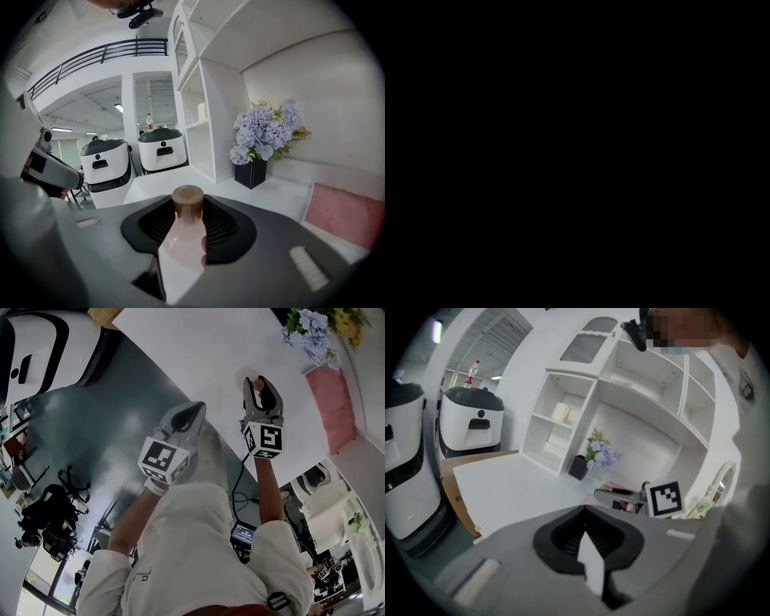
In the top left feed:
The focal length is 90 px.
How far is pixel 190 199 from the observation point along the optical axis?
80 millimetres

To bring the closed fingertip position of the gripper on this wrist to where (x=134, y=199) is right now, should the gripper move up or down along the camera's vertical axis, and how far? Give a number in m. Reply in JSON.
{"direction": "down", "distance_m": 0.135}

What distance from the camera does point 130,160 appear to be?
3.693 feet

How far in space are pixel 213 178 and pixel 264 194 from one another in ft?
0.636

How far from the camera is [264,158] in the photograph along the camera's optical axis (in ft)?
0.538

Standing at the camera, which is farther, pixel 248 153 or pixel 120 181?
pixel 120 181

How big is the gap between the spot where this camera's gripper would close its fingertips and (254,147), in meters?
0.172

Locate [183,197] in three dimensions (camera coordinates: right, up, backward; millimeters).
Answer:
(-9, -45, -84)

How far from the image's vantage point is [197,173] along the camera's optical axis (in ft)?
1.580

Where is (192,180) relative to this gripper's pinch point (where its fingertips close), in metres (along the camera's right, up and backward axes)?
(0.011, -0.078, -0.302)

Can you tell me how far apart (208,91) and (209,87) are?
1.9cm

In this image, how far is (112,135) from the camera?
3.830m

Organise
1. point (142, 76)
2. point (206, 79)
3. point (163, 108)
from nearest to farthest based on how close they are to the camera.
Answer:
point (206, 79) < point (142, 76) < point (163, 108)

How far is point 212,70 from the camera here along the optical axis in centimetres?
28.4

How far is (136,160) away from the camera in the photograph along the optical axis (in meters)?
1.468

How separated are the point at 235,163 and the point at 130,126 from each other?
177.0 cm

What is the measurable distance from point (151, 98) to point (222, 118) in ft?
10.583

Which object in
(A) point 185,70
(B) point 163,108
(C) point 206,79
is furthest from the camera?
(B) point 163,108

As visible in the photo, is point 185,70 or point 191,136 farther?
point 191,136

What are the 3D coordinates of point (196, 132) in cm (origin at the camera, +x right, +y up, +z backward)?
(2.9, 12.9, -58.7)

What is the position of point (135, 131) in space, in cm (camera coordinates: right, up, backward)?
(-100.4, 36.2, -145.2)

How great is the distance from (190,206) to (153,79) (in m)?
2.458

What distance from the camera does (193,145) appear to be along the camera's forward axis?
1.941ft

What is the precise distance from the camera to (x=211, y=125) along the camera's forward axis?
1.004 feet

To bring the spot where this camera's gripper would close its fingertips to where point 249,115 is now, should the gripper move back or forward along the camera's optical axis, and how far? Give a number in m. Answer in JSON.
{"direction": "forward", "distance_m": 0.062}

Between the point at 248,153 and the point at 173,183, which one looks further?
the point at 173,183

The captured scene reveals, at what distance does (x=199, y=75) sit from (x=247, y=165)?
464 millimetres
